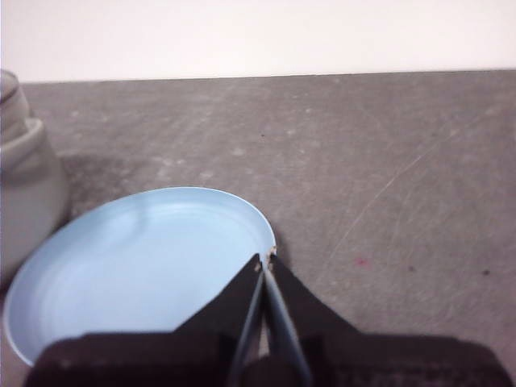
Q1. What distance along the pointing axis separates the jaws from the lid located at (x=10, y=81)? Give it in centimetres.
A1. Approximately 22.0 cm.

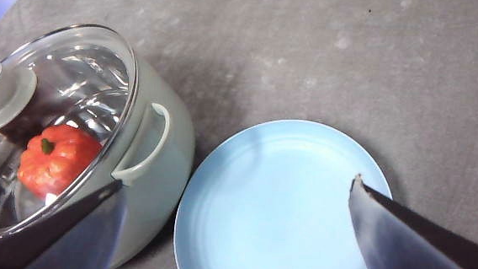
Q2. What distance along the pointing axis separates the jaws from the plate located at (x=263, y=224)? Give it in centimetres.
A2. Approximately 18.4 cm.

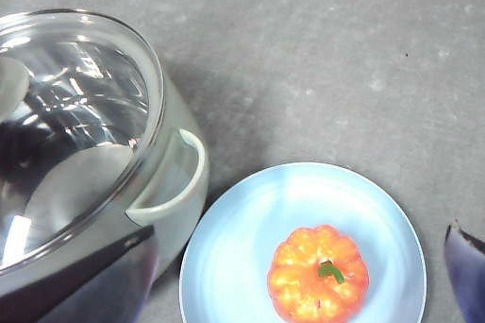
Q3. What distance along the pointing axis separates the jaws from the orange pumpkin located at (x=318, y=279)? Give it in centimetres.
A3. Approximately 14.0 cm.

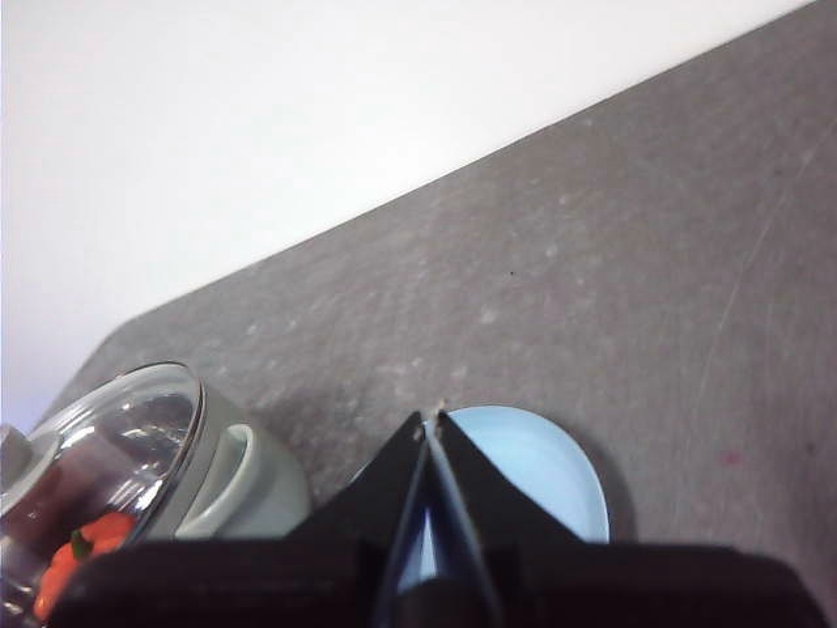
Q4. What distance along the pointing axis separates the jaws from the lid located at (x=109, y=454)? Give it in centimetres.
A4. Approximately 27.0 cm.

